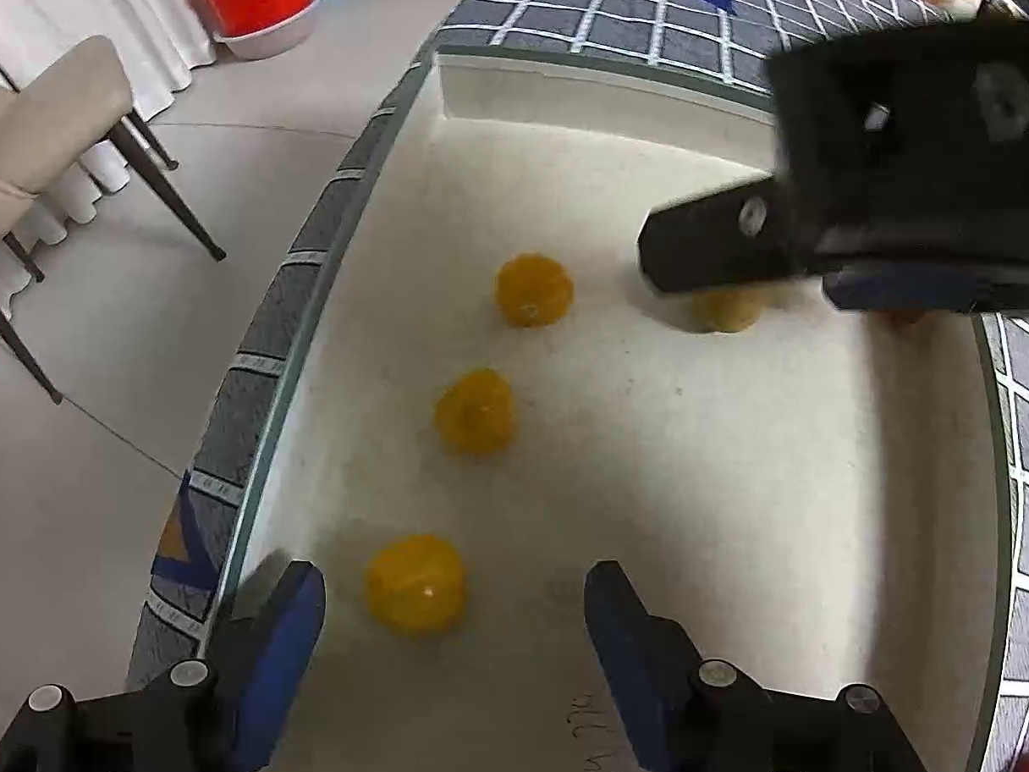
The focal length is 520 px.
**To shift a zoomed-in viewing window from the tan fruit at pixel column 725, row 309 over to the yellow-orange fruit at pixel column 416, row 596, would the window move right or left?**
left

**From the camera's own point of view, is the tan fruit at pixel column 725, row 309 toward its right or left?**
right

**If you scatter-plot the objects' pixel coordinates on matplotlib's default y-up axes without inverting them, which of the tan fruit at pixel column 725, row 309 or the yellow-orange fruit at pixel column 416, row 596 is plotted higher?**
the yellow-orange fruit

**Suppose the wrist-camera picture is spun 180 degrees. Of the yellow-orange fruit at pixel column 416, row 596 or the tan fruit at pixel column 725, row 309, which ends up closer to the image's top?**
the yellow-orange fruit

